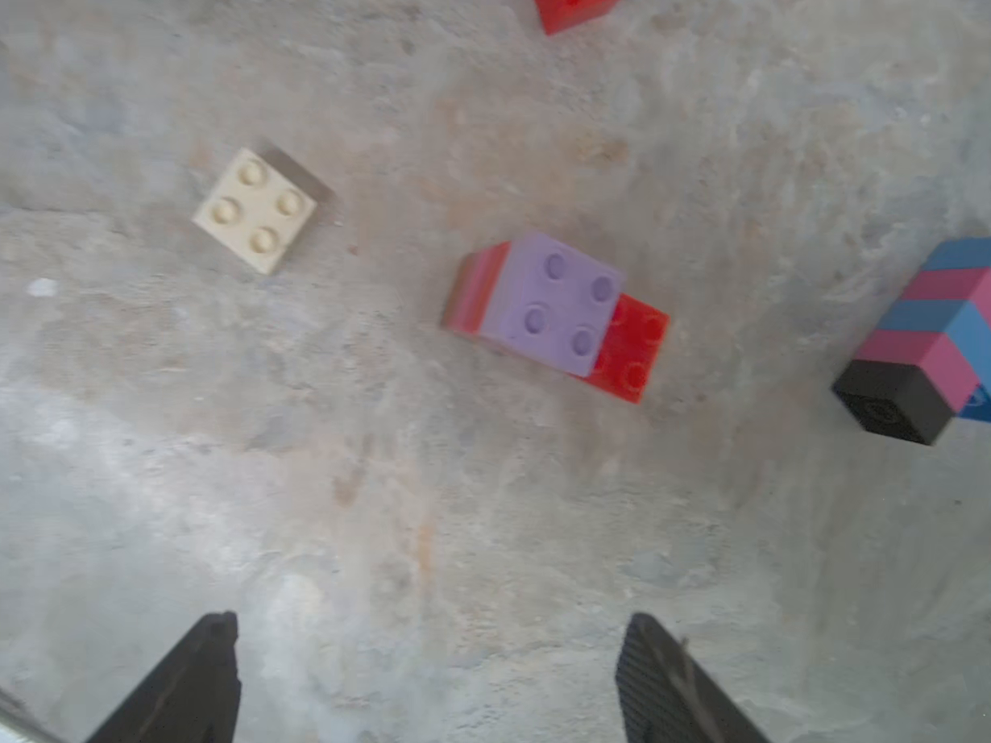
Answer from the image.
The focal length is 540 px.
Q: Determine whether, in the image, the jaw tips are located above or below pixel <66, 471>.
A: Below
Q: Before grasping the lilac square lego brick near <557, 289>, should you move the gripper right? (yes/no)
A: Yes
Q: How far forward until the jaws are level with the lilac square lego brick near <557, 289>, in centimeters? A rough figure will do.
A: 9 cm
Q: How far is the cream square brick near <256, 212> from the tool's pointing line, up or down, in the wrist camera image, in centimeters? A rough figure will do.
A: Up by 3 cm
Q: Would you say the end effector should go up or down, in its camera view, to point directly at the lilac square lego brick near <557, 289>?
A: Up
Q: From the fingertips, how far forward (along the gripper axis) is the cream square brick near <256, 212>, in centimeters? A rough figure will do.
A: 13 cm
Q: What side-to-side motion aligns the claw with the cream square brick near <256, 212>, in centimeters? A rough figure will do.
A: Left by 6 cm
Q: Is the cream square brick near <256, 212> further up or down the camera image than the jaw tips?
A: Up
